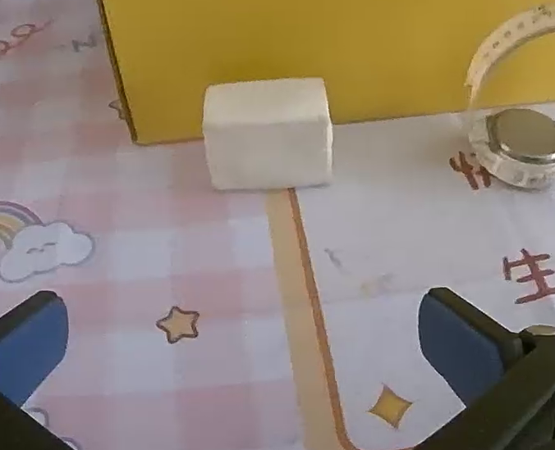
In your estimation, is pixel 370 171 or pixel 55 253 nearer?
pixel 55 253

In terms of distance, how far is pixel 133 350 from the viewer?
22.3 cm

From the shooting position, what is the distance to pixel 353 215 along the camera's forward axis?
0.865 feet

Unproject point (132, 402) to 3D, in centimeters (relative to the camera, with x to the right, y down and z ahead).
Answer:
(-5.1, 6.5, 20.9)

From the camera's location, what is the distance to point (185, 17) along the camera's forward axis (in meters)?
0.244

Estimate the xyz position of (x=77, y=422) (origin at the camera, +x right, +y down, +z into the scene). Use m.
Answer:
(-0.070, 0.072, 0.204)

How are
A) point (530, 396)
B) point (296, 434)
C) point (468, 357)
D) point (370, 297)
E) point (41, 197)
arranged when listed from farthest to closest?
point (41, 197) → point (370, 297) → point (296, 434) → point (468, 357) → point (530, 396)

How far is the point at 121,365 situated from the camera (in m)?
0.219

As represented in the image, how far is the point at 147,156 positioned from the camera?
29.3 centimetres

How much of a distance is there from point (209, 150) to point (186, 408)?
10.9 cm

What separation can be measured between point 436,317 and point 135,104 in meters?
0.194

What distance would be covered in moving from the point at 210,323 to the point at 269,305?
0.024 meters

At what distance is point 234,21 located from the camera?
0.248 metres

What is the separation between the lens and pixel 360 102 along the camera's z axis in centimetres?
29.2

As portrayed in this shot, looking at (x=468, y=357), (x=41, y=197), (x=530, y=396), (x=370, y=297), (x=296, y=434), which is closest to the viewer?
(x=530, y=396)

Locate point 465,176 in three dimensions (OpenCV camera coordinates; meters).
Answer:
(0.087, -0.021, 0.274)

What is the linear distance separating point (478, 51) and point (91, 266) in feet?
0.619

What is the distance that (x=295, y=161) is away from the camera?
0.263m

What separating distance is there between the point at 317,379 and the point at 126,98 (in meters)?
0.155

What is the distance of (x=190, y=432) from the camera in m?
0.202

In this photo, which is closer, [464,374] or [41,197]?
[464,374]

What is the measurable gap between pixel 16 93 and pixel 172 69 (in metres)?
0.128

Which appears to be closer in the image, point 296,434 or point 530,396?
point 530,396
